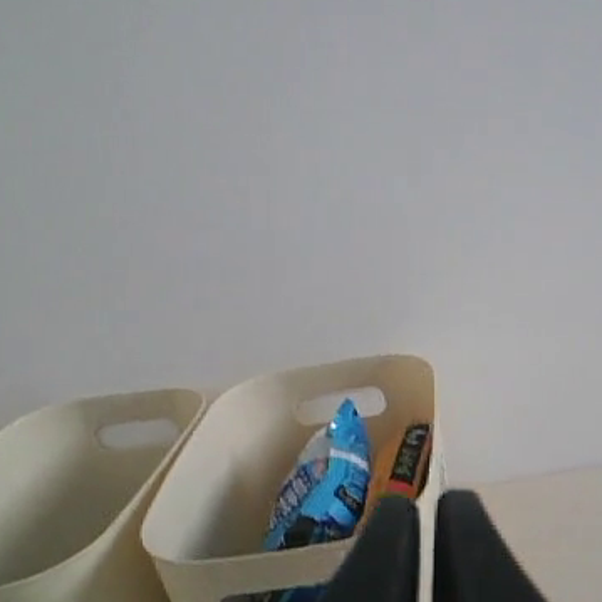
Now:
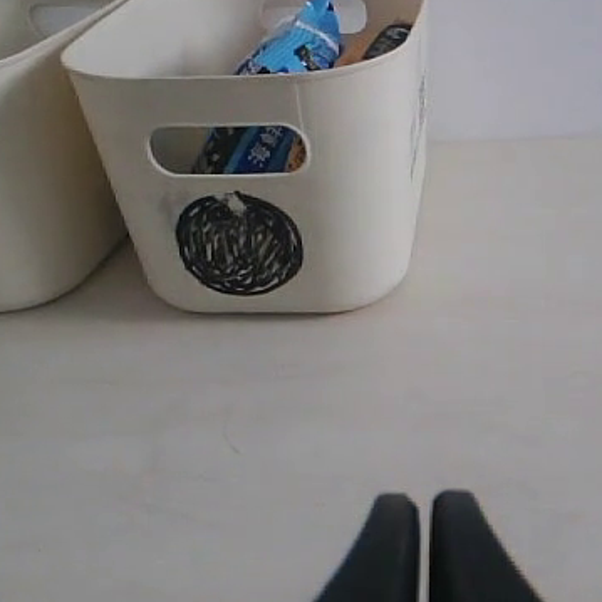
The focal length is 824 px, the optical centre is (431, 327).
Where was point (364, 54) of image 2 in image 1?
[391, 473]
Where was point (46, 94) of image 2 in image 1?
[127, 565]
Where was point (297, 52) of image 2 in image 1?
[336, 494]
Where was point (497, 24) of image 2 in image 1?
[499, 388]
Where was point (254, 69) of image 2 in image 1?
[302, 517]
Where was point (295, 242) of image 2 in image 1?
out of view
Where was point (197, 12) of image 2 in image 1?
[241, 426]
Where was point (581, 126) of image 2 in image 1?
[588, 458]
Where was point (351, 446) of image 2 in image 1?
out of view
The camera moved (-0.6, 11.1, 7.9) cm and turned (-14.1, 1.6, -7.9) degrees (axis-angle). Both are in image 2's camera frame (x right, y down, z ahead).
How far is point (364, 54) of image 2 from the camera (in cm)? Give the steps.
Match in image 1: (391, 473)
Lens distortion: small
With the camera's turn undone = (391, 473) rotated by (14.1, -1.6, 7.9) degrees = (363, 261)
Parallax in y = 261 − 54 = 207 px
Pixels from centre = 261 − 327 = -66 px
Depth = (focal length × move down − pixels from centre × move ahead) / parallax = (824 × 11.1 − (-66) × 7.9) / 207 = (9146.4 − (-521.4)) / 207 = 9667.8 / 207 = 46.7 cm
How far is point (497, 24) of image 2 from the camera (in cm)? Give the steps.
Match in image 1: (499, 388)
Lens distortion: small
With the camera's turn undone = (499, 388) rotated by (14.1, -1.6, 7.9) degrees = (481, 192)
Parallax in y = 192 − 24 = 168 px
Pixels from centre = 192 − 327 = -135 px
Depth = (focal length × move down − pixels from centre × move ahead) / parallax = (824 × 11.1 − (-135) × 7.9) / 168 = (9146.4 − (-1066.5)) / 168 = 10212.9 / 168 = 60.8 cm
